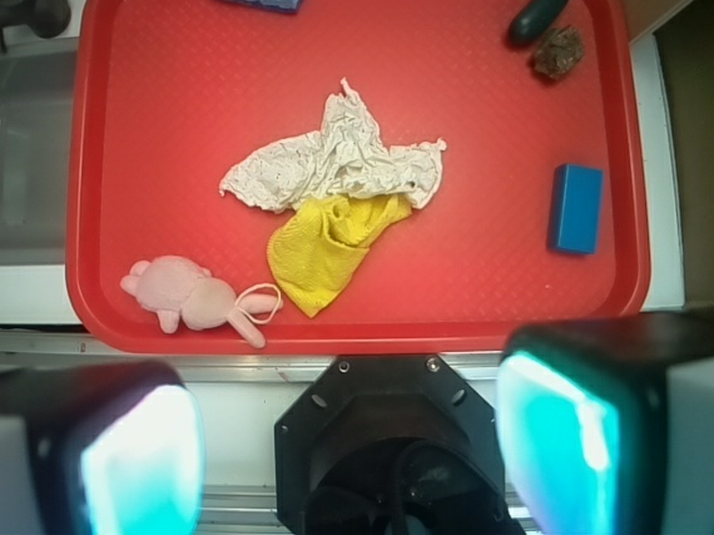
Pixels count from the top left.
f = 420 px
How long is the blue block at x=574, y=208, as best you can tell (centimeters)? Around 6.8 cm long.
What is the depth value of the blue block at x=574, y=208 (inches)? The depth is 11.9 in.
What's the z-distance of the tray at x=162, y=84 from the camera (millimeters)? 319 mm.
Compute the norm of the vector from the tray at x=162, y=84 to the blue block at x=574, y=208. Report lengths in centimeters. Close to 33.1 cm.
